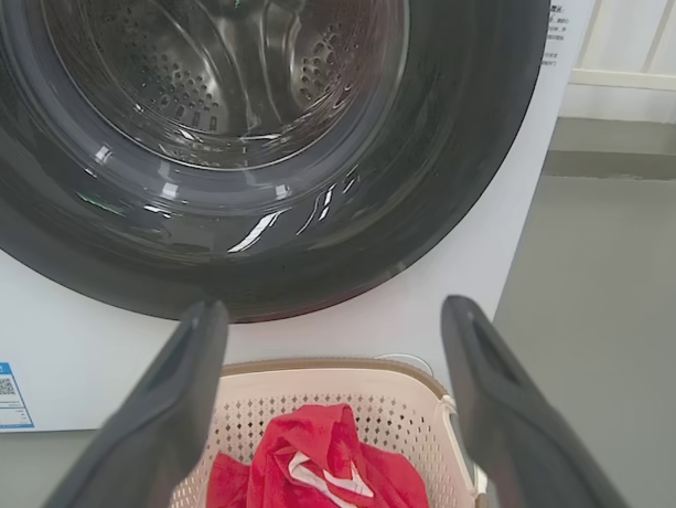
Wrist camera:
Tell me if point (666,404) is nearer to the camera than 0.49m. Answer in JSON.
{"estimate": false}
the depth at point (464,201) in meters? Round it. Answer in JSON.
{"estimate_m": 0.47}
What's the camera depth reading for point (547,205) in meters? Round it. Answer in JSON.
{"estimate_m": 1.30}
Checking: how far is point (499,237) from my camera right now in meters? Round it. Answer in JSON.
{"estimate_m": 0.55}
